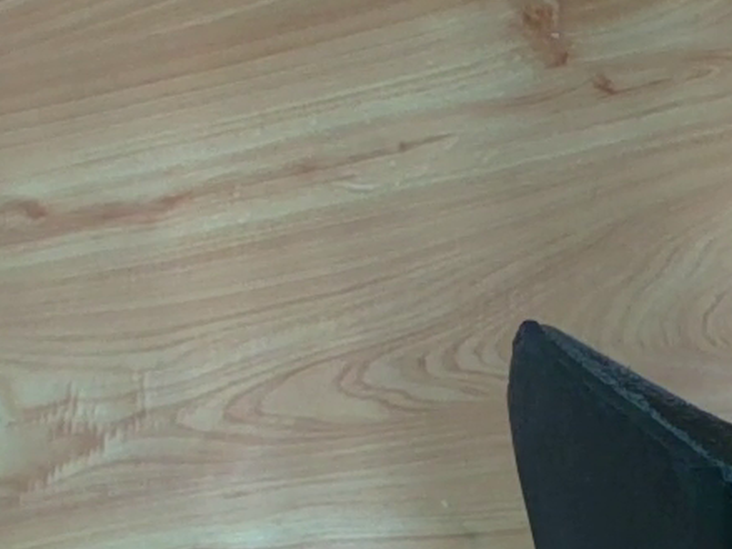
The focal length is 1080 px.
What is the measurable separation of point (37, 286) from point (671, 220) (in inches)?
9.42

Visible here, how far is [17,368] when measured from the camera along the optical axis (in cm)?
41.3

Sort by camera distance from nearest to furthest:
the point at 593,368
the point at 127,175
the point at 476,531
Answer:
the point at 593,368, the point at 476,531, the point at 127,175

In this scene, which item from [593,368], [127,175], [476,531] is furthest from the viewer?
[127,175]

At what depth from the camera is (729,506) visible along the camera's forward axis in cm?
9.3

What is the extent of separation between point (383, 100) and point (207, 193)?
7.7 cm

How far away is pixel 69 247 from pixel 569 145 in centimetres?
19.5

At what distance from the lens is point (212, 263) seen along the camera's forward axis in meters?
0.413

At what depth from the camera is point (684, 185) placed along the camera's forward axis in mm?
407

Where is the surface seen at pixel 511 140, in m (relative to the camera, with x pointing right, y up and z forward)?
(0.052, 0.050, 0.413)

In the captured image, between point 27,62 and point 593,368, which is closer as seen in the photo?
point 593,368

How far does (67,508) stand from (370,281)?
143mm

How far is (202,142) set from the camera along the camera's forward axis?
420mm

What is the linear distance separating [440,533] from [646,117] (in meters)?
0.168

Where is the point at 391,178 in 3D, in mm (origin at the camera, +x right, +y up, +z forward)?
(8, 37, 413)

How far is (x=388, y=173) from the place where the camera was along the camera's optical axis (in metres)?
0.414

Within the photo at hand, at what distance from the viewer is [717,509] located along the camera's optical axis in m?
0.094

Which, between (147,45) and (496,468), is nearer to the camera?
(496,468)

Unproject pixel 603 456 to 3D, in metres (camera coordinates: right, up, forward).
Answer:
(0.024, -0.019, 0.119)

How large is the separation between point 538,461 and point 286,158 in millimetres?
289

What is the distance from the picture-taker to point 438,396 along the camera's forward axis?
0.402 meters

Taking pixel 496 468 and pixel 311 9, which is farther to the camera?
pixel 311 9

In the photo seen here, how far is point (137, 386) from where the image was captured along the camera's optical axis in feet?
1.341
